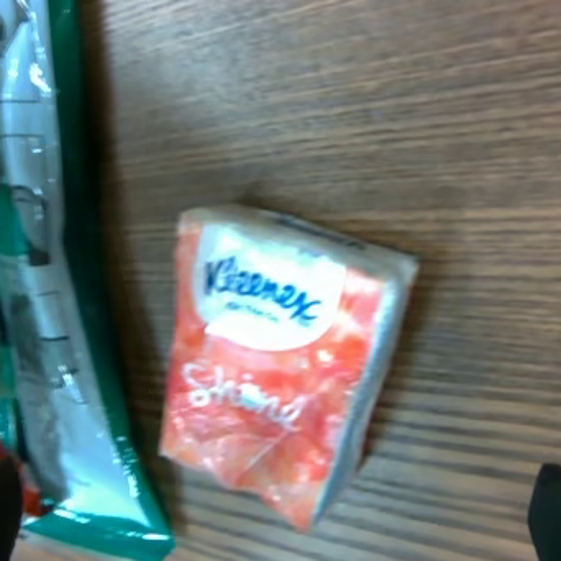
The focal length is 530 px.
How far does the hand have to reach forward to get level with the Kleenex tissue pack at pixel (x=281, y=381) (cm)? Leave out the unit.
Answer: 3.3
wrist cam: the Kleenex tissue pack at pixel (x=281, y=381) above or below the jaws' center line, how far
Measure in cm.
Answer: up 0.1
